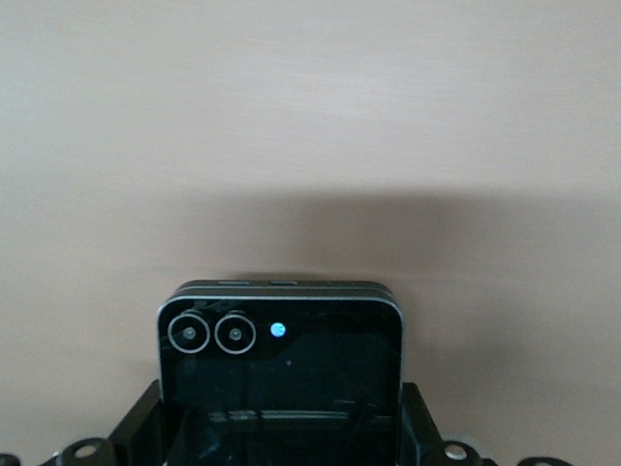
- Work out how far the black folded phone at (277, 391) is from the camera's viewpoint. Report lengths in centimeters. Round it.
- 13cm.
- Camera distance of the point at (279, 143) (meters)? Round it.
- 0.16m.
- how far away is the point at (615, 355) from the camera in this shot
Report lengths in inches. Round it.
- 6in.
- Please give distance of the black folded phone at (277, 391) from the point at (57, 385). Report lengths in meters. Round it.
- 0.12m.
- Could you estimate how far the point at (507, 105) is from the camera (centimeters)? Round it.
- 15cm.
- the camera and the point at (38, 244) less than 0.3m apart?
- Yes.
